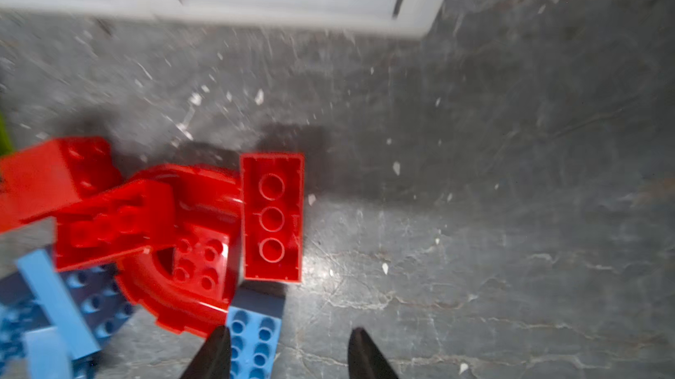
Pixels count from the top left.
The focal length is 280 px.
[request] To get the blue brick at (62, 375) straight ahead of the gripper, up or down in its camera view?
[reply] Down
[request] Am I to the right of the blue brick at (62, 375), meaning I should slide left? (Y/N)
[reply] Y
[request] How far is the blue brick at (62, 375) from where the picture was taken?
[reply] 17.0cm
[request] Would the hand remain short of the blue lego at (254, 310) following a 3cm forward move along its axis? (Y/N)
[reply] Y
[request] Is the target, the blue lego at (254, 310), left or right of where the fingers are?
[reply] Left
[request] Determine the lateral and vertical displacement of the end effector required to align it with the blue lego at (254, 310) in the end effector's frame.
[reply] 2.5cm left, then 4.8cm down
